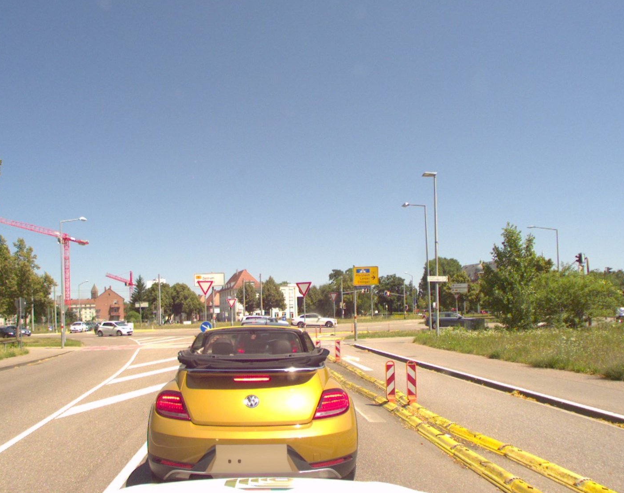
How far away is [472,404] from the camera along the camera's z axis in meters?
7.46

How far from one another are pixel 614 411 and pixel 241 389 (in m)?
5.94

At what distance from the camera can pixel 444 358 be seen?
45.3 ft

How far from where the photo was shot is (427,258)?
34.4 metres

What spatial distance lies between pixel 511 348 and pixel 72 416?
1192cm

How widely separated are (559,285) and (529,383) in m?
18.0

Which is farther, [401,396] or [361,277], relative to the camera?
[361,277]

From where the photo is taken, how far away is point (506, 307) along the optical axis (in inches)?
983

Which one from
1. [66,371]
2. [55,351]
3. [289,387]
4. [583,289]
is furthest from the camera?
[583,289]

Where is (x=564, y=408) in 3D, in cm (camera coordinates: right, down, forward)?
(401, 260, 723)

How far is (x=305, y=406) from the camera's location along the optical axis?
10.5 feet

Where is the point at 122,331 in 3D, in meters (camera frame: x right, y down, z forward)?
(-19.53, 8.49, 41.02)

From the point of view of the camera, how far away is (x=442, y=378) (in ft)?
34.1

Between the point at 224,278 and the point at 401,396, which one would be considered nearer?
the point at 401,396

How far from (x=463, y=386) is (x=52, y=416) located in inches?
315

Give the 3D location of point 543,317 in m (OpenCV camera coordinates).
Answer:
(12.51, 4.05, 25.37)

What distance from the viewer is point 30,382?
1055 cm

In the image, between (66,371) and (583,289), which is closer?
(66,371)

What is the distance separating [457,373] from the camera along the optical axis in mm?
10923

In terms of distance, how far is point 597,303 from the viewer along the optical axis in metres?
24.5

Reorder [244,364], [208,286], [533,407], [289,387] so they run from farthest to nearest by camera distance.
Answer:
[208,286] → [533,407] → [244,364] → [289,387]

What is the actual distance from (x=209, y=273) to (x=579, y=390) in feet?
66.3

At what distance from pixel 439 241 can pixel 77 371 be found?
17.0 metres
